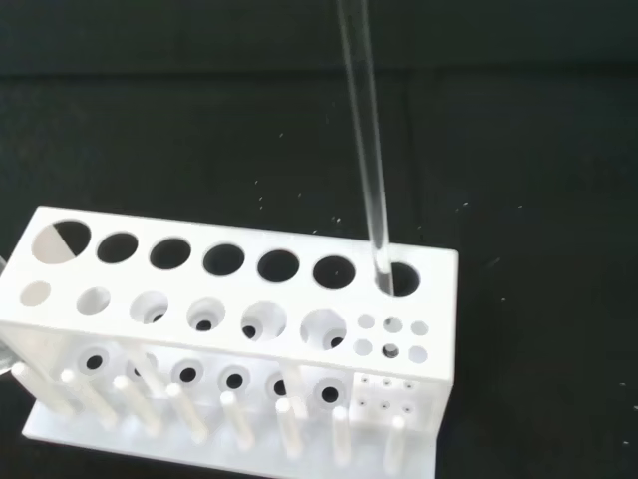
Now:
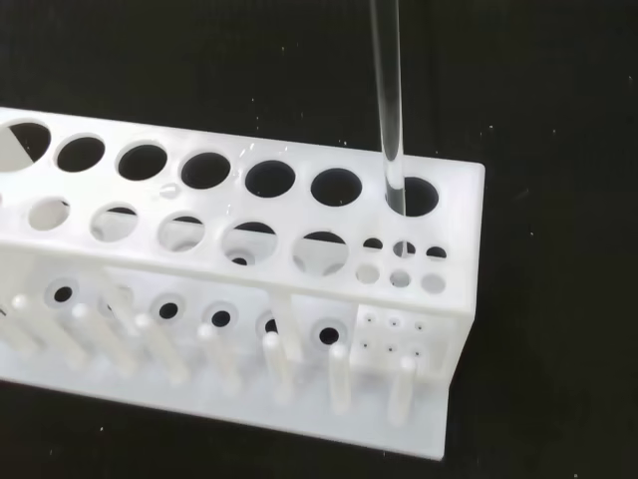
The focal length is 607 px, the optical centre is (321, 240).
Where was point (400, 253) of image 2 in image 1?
[389, 328]
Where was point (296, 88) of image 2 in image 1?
[294, 169]
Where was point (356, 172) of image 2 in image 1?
[350, 258]
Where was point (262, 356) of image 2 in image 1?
[274, 417]
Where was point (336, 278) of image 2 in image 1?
[337, 351]
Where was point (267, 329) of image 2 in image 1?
[277, 391]
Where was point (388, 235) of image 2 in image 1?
[378, 312]
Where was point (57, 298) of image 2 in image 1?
[89, 366]
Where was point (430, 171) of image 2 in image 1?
[411, 257]
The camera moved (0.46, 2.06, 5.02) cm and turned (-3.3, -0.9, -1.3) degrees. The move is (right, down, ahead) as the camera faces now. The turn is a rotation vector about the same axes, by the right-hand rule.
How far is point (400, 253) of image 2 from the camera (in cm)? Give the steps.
Same point in image 1: (389, 328)
Lens distortion: small
Without the rotation = (389, 328) rotated by (3.3, 0.9, 1.3) degrees = (397, 294)
Disparity in y = 294 − 253 = 41 px
Pixels from centre = 294 − 240 = 54 px
Depth = (focal length × move down − pixels from centre × move ahead) ÷ disparity = (607 × 2.06 − 54 × 5.02) ÷ 41 = (1250.42 − 271.08) ÷ 41 = 979.34 ÷ 41 = 23.9 cm
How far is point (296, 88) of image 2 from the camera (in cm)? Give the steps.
Same point in image 1: (294, 169)
Lens distortion: small
Without the rotation = (294, 169) rotated by (3.3, 0.9, 1.3) degrees = (305, 133)
Disparity in y = 133 − 88 = 45 px
Pixels from centre = 133 − 240 = -107 px
Depth = (focal length × move down − pixels from centre × move ahead) ÷ disparity = (607 × 2.06 − (-107) × 5.02) ÷ 45 = (1250.42 − (-537.14)) ÷ 45 = 1787.56 ÷ 45 = 39.7 cm
